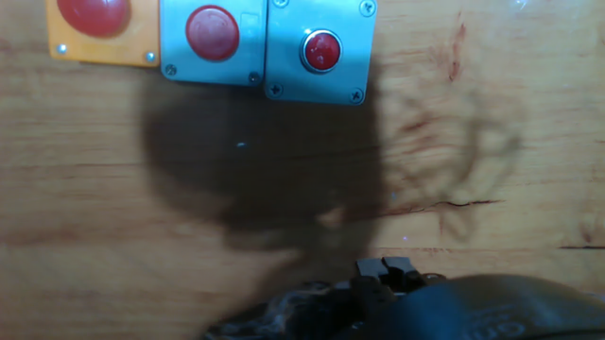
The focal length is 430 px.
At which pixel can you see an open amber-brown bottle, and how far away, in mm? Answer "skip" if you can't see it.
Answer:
skip
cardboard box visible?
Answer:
No
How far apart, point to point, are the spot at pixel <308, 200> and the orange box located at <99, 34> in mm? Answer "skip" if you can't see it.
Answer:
237
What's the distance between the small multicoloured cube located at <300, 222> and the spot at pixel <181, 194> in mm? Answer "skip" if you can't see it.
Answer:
skip
